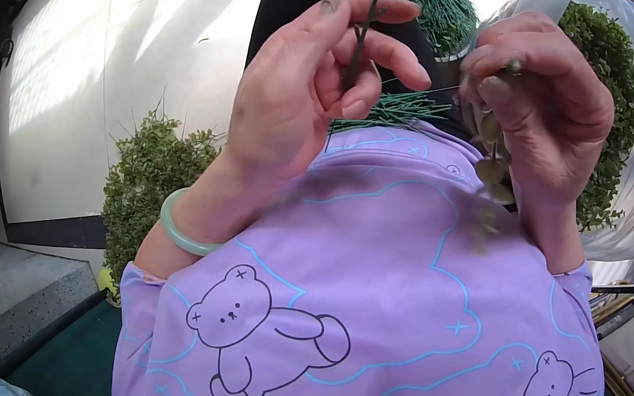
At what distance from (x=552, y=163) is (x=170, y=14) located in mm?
1065

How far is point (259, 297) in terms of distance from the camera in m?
0.163

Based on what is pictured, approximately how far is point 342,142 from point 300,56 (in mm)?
163

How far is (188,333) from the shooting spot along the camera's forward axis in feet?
0.518

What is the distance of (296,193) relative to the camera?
0.737 ft

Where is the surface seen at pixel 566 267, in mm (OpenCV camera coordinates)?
(250, 77, 196)

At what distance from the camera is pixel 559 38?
0.064 metres

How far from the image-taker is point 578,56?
61mm

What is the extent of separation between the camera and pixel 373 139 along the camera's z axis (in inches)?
10.73

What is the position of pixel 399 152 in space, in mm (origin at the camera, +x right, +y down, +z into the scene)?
(81, -44, 267)

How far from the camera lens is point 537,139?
0.094 metres

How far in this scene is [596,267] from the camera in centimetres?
71.1

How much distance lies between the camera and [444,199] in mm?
212

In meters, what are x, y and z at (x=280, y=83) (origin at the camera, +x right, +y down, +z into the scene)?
(-0.016, -0.048, 0.112)

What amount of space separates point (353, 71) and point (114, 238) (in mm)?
899
